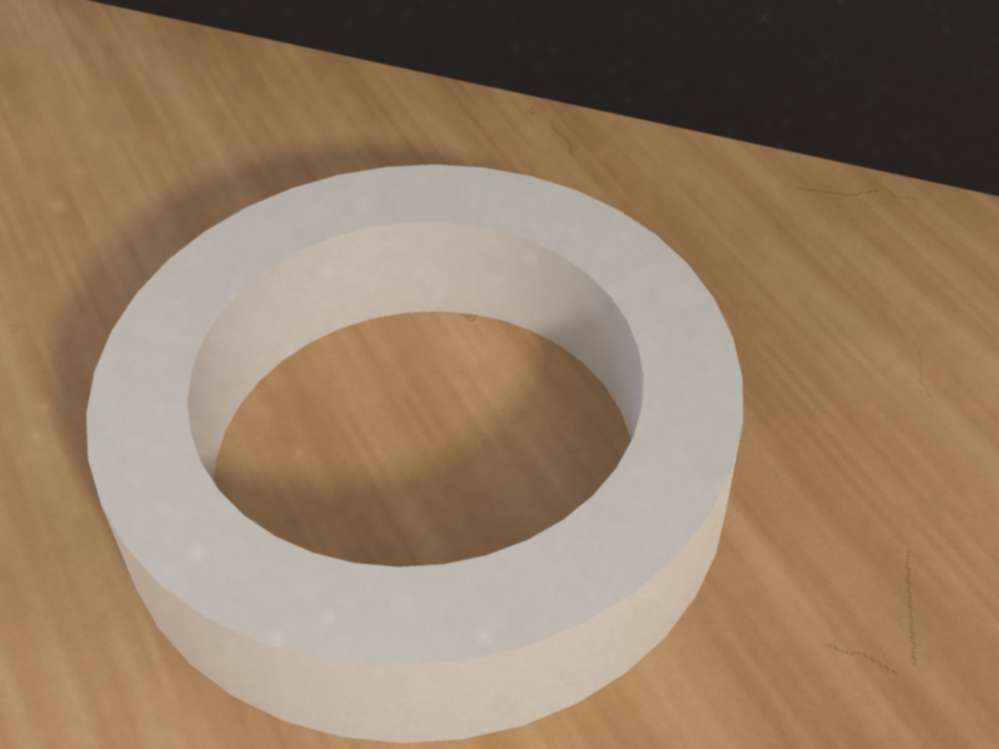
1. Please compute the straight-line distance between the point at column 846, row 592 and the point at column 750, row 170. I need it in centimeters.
10.8 cm.
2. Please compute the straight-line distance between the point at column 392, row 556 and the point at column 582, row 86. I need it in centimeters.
12.9 cm.
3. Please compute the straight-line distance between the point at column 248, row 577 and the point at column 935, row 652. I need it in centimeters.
10.9 cm.
